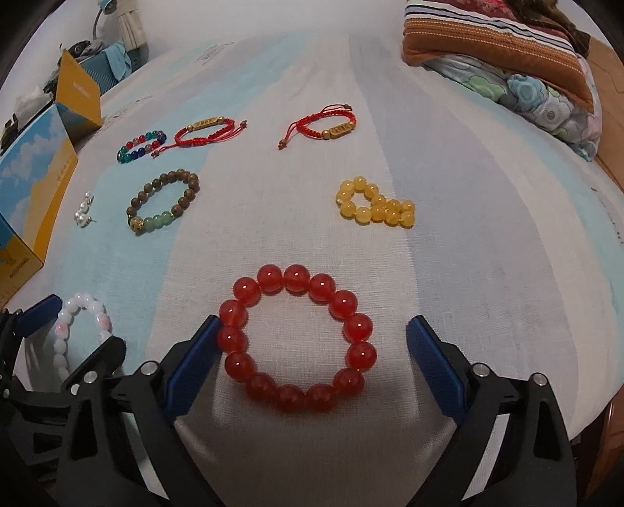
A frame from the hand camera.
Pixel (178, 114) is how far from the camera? 259 mm from the camera.
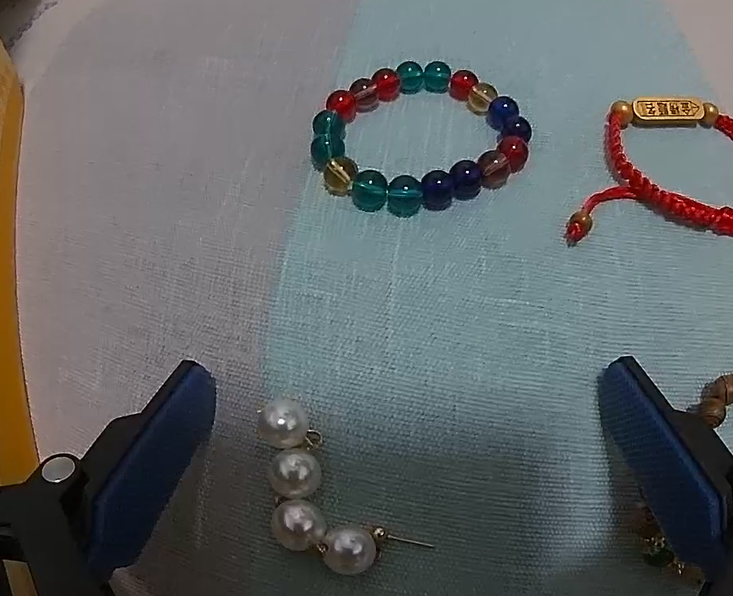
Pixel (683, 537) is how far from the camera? 65 mm from the camera.
